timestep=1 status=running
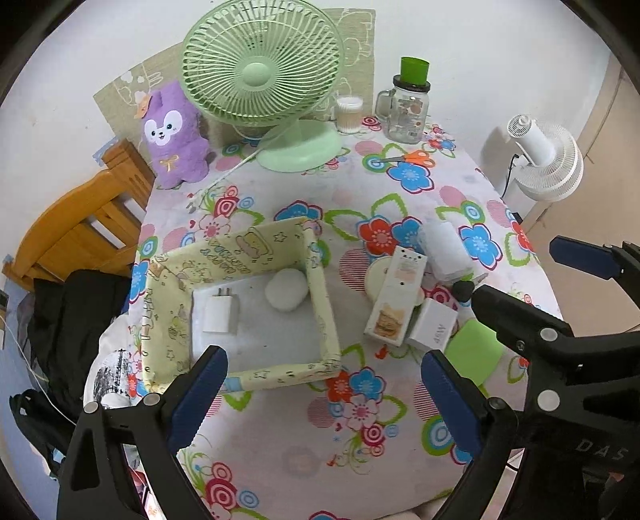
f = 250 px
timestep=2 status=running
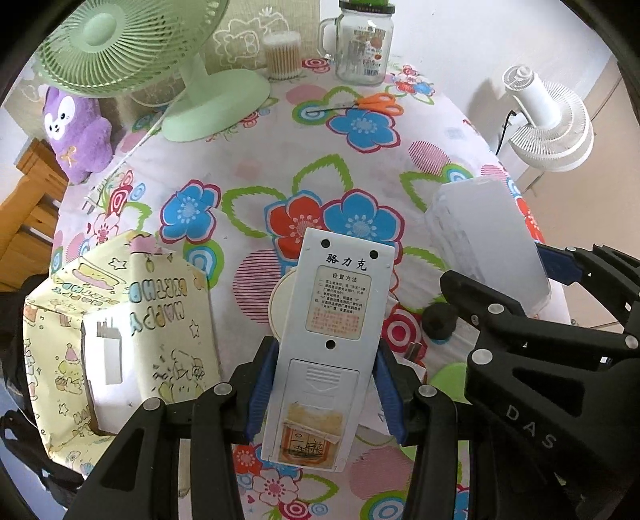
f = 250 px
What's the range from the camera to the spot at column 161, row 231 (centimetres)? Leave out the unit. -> 21.6
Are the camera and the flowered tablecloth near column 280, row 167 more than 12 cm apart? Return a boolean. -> True
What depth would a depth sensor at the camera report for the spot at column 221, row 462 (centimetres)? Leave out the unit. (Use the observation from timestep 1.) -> 22.8
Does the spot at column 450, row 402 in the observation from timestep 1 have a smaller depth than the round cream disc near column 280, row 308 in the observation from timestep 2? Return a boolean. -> True
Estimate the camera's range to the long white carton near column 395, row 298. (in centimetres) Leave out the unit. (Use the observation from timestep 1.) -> 27.3
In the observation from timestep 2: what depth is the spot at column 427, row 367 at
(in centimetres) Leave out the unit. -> 18.1
